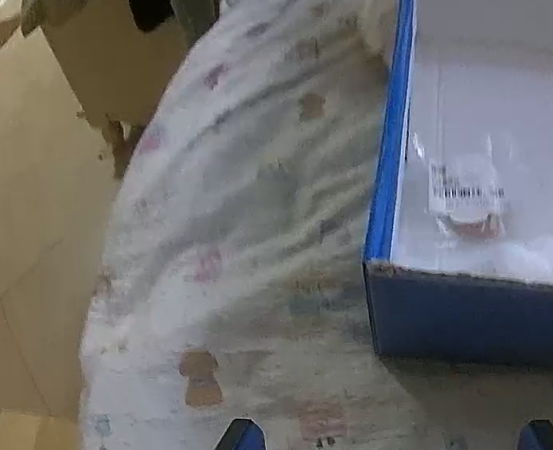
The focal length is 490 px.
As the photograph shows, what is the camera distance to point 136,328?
0.835ft

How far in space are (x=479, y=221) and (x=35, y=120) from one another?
56.42 inches

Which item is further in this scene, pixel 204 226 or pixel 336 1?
pixel 336 1

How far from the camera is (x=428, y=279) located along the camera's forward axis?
0.117 meters

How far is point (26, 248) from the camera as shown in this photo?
1035 millimetres

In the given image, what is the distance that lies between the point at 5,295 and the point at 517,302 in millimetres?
1097

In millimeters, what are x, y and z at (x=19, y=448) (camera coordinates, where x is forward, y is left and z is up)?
(601, 400, -300)

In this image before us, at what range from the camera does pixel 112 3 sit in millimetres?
750

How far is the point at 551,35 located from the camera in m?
0.273

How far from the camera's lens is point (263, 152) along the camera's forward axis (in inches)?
12.39

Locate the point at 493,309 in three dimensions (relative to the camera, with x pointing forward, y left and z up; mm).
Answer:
(129, -62, -24)

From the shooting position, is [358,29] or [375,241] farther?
[358,29]

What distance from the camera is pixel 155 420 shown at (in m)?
0.220

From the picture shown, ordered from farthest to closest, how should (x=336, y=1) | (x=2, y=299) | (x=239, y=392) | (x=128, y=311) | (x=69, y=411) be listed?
(x=2, y=299)
(x=69, y=411)
(x=336, y=1)
(x=128, y=311)
(x=239, y=392)

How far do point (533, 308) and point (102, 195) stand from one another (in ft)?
3.460

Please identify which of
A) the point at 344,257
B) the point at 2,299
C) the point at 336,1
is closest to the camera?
the point at 344,257

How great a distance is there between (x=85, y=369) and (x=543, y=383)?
0.810ft

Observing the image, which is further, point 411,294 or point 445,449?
point 445,449

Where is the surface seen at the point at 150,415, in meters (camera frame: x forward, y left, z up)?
(0.222, 0.065, -0.089)

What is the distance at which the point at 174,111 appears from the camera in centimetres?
35.3

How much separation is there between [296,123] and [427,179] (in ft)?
0.352

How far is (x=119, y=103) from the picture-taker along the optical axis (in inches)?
39.12

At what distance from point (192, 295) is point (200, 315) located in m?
0.015
